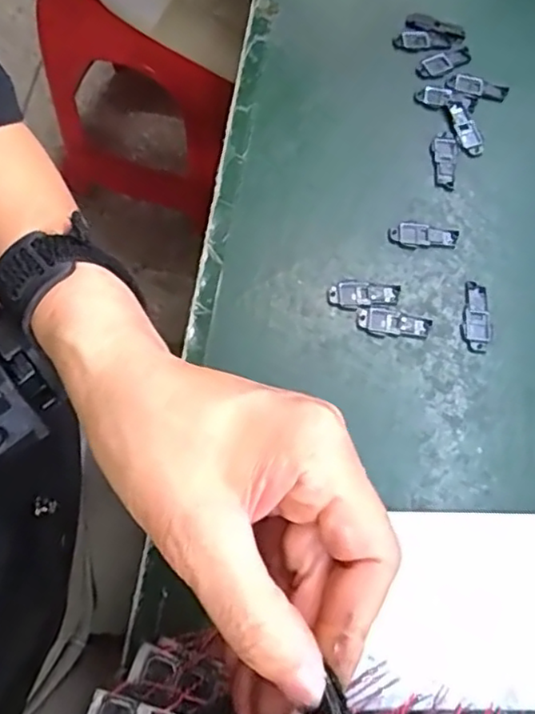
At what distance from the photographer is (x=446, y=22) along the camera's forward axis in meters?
0.405

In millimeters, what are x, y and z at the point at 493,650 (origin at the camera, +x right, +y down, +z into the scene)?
(103, 131, 305)

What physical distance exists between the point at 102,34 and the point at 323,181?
0.584 metres

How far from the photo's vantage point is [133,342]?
0.774 ft

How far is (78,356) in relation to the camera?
0.231 meters

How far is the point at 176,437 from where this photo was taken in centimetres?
20.8

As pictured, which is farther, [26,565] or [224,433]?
[26,565]

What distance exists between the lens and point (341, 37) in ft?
1.319

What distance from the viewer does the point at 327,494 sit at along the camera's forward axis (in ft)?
0.665

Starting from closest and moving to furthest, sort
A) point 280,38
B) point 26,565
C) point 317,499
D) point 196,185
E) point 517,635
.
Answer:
point 317,499
point 517,635
point 26,565
point 280,38
point 196,185

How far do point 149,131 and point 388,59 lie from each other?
0.864 m

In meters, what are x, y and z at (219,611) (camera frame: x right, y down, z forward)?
(-0.014, 0.073, 0.198)

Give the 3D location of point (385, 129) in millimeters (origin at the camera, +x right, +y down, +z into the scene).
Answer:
(74, -142, 383)

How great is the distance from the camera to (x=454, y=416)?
33.8 centimetres

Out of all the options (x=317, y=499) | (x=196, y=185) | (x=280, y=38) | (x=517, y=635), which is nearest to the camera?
(x=317, y=499)

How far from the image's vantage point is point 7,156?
0.298 m

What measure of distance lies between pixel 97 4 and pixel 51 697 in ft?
2.335

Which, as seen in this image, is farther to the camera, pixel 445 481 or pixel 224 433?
pixel 445 481

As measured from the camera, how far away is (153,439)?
0.209m

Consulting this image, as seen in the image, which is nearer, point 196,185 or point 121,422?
point 121,422

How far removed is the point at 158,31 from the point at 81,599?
596 mm

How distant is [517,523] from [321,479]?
0.533ft

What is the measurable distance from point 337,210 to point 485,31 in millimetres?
173
